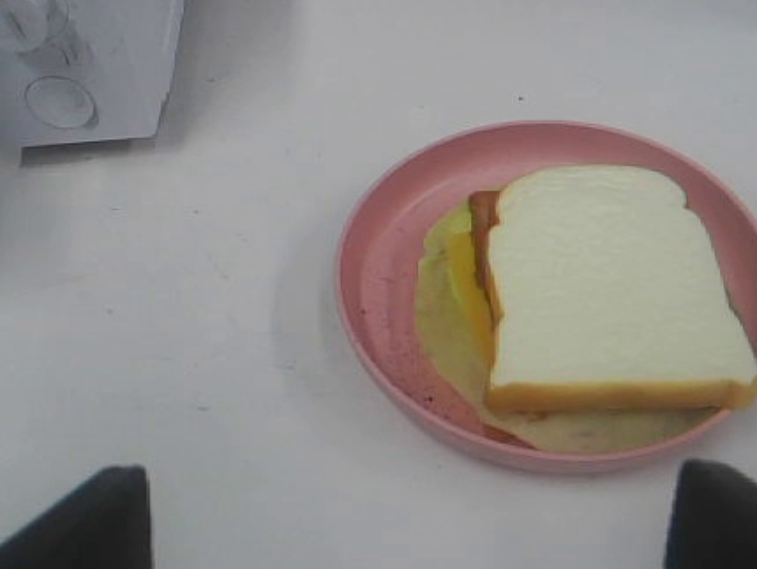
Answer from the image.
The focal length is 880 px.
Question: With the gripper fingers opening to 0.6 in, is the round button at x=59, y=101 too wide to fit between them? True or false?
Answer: true

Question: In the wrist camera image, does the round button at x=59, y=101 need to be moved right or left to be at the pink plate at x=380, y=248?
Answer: right

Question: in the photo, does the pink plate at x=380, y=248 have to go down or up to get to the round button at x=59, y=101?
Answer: up

